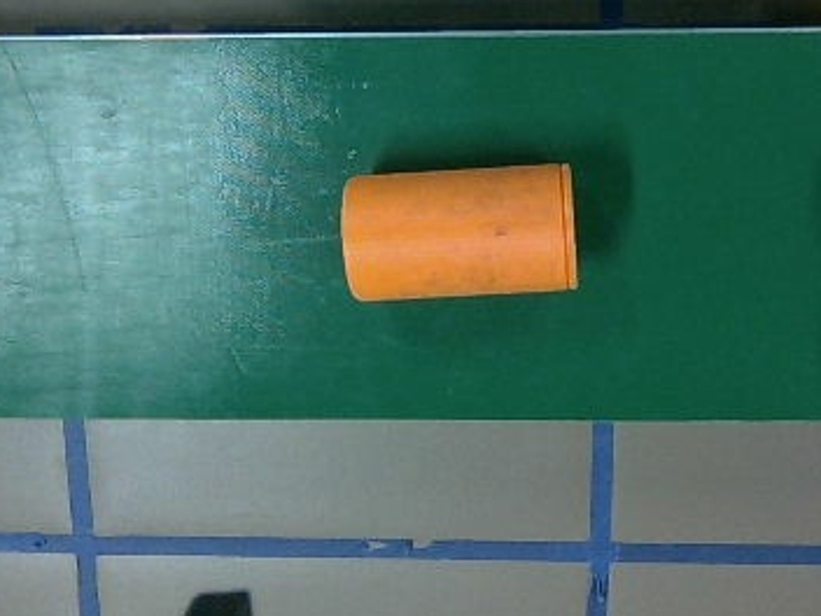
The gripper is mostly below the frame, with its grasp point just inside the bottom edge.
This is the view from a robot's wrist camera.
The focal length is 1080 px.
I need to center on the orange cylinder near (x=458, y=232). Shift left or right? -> Left.
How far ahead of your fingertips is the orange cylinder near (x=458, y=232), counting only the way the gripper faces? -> Approximately 0.220 m.
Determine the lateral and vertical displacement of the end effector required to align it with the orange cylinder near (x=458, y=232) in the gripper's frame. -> Left: 0.026 m; up: 0.029 m.
